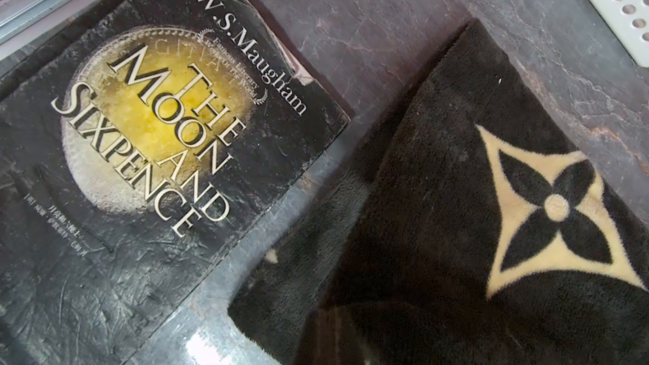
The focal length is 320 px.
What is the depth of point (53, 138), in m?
0.174
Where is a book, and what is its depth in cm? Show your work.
Location: (58, 226)
Opposite edges: (23, 81), (201, 278)
Span in the image = sqrt((201 - 23)**2 + (278 - 81)**2) = 266 px
True span ~ 13.9 cm
Depth = focal length * true span / span in the image = 320 * 13.9 / 266 = 16.7 cm
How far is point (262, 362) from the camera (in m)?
0.210
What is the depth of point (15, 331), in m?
0.163
